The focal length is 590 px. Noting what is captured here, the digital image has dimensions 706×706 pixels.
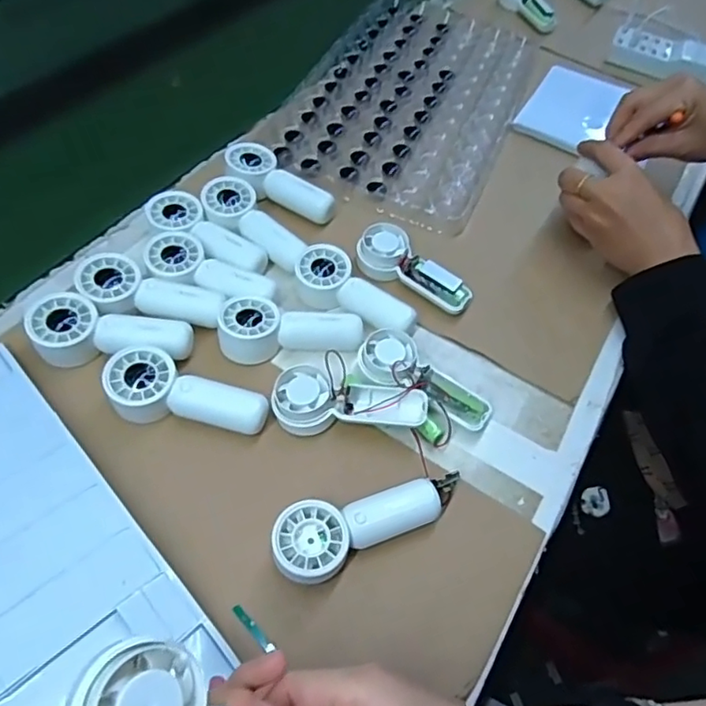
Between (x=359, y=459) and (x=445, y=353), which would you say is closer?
(x=359, y=459)

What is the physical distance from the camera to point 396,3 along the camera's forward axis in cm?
76.9

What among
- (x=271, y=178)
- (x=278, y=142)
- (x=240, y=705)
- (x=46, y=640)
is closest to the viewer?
(x=240, y=705)

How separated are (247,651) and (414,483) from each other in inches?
5.57

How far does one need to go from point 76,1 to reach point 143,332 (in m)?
0.688

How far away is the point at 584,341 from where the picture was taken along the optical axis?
20.60 inches

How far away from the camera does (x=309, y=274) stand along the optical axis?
48.7cm

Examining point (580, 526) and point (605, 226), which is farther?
point (580, 526)

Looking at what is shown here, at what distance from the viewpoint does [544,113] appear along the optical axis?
0.666 m

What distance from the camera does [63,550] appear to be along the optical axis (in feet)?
1.148

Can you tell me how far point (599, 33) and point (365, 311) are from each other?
27.09 inches

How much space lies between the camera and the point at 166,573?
353 millimetres

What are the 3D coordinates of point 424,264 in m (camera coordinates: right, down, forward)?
(0.063, -0.077, 0.506)

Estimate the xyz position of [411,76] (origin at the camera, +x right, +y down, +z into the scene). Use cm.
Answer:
(7.0, -32.7, 69.4)

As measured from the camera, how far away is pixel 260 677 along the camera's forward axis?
0.257m

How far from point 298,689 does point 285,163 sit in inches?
18.50

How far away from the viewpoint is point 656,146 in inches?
20.88

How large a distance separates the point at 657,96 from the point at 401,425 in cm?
38.6

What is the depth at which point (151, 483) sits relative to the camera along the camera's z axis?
38.6 cm

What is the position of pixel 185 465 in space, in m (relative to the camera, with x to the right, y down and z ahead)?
(-0.112, 0.076, 0.400)

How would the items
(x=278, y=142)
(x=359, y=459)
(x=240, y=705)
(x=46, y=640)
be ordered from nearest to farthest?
(x=240, y=705), (x=46, y=640), (x=359, y=459), (x=278, y=142)

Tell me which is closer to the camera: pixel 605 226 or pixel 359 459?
pixel 359 459

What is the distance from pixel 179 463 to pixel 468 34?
656mm
